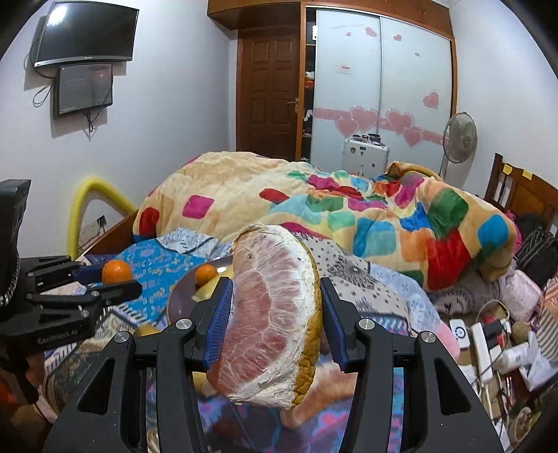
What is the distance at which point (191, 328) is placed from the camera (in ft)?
0.239

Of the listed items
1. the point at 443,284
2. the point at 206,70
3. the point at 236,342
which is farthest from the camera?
the point at 206,70

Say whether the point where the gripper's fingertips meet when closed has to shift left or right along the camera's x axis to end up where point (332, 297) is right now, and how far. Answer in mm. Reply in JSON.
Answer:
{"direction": "right", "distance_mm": 27}

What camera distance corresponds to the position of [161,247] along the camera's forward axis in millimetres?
465

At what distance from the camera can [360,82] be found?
1499mm

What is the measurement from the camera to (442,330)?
0.356 m

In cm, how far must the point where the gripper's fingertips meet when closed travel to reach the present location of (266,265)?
2.2

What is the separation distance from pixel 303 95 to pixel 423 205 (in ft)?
5.222

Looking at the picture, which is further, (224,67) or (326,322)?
(224,67)

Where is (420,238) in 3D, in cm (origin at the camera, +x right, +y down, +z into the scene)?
(39.0, 2.0, 47.4)

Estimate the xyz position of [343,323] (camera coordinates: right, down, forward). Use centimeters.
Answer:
(2.8, 3.6, 7.6)

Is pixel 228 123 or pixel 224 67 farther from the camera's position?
pixel 228 123

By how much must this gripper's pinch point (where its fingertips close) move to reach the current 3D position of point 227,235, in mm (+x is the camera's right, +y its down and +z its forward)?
(-114, -25, 410)

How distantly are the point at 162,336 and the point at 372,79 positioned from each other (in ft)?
7.194

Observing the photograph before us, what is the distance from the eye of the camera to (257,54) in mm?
2028

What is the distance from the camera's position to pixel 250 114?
2463mm

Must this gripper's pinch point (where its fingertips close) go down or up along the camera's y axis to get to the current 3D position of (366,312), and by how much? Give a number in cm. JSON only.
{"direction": "down", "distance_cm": 7.4}

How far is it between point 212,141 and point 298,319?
2580 mm

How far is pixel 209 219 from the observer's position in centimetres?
57.4

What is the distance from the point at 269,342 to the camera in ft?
0.280

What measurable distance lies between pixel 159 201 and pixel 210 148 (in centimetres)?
184.3

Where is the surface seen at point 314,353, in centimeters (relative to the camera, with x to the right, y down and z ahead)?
(1.9, 5.5, 8.5)

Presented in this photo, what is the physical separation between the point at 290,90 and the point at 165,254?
2.539 meters

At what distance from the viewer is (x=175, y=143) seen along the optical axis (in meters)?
1.674

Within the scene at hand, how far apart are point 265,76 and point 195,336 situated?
285.7cm

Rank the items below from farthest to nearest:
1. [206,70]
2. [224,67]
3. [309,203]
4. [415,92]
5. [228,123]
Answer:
1. [228,123]
2. [224,67]
3. [206,70]
4. [415,92]
5. [309,203]

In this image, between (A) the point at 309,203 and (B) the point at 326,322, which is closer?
(B) the point at 326,322
